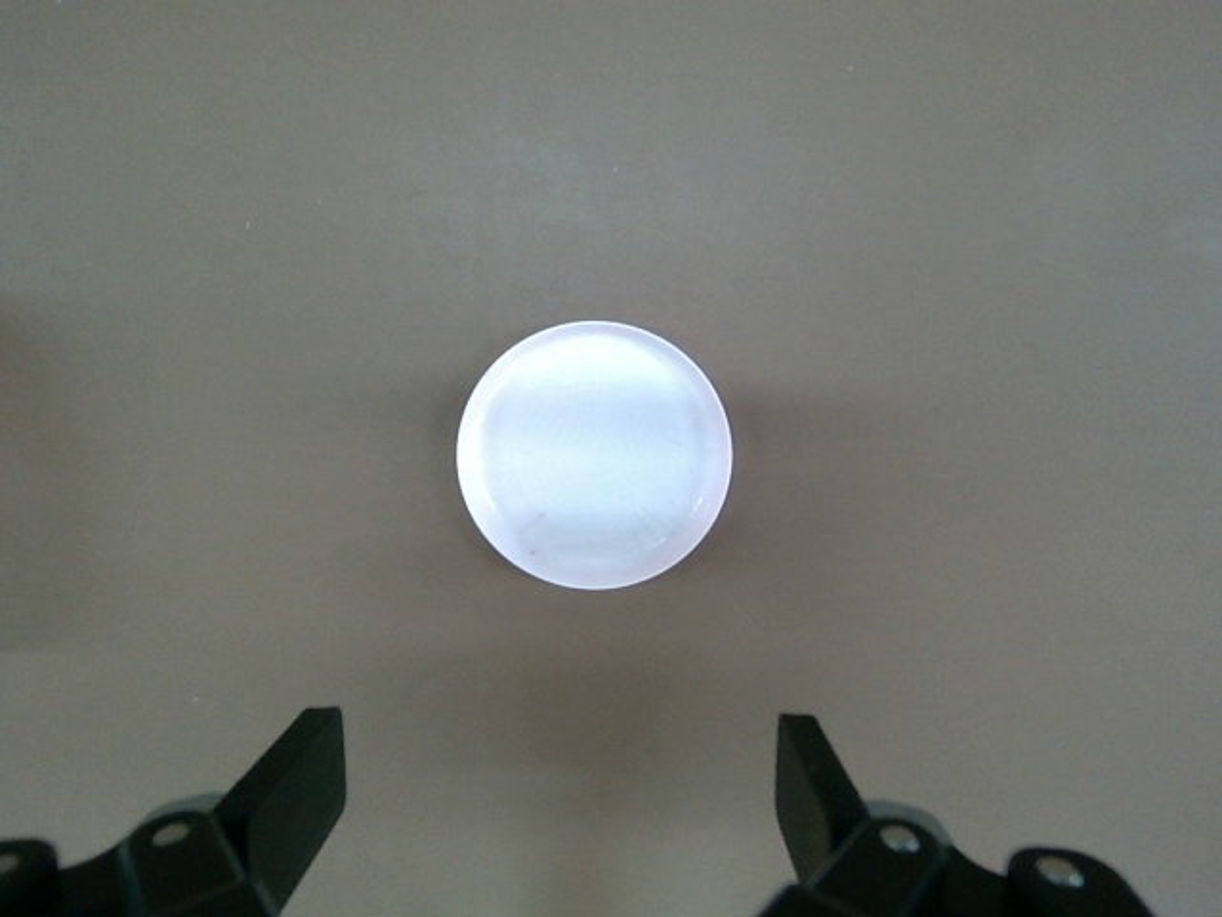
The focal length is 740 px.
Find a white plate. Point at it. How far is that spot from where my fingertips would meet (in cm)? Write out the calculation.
Where the fingertips would meet: pixel (567, 730), depth: about 16.4 cm
White plate: pixel (594, 451), depth: about 50.8 cm
Ahead = object depth - fingertip depth = 50.8 - 16.4 = 34.4 cm
Right of the fingertips: about -0.4 cm
Down from the fingertips: about -6.6 cm
Distance = sqrt(ahead^2 + right^2 + down^2) = sqrt(34.4^2 + (-0.4)^2 + (-6.6)^2) = 35.0 cm
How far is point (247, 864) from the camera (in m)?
0.113
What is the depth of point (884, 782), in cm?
57.1
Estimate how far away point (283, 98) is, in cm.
46.0
